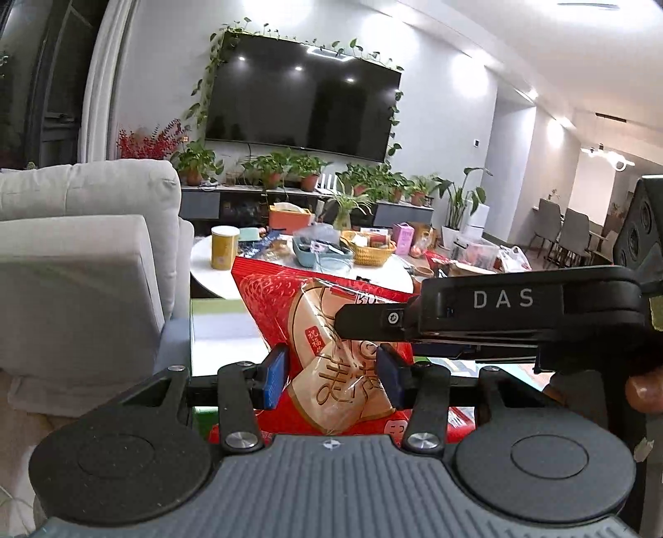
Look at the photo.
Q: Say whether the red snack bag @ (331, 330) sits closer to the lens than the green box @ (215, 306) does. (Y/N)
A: Y.
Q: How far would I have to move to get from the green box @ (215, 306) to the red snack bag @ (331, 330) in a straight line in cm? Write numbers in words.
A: Thirty-two centimetres.
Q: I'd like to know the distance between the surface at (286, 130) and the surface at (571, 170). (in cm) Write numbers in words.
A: Four hundred eighty-eight centimetres.
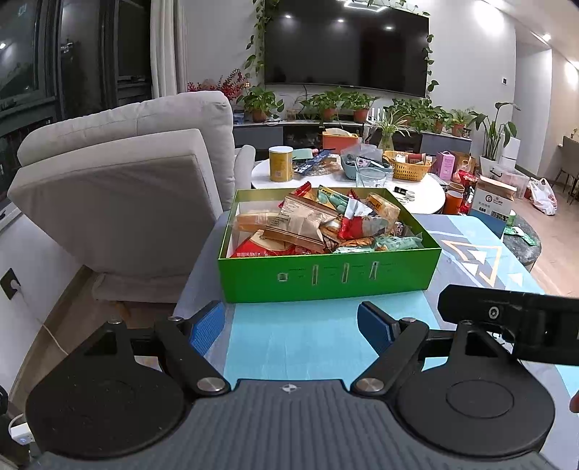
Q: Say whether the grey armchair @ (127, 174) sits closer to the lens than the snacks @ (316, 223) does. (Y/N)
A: N.
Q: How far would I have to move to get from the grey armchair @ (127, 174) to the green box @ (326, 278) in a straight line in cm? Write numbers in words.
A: Thirty-nine centimetres.
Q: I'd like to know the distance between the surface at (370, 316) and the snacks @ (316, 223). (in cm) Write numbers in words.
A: Twenty-one centimetres.
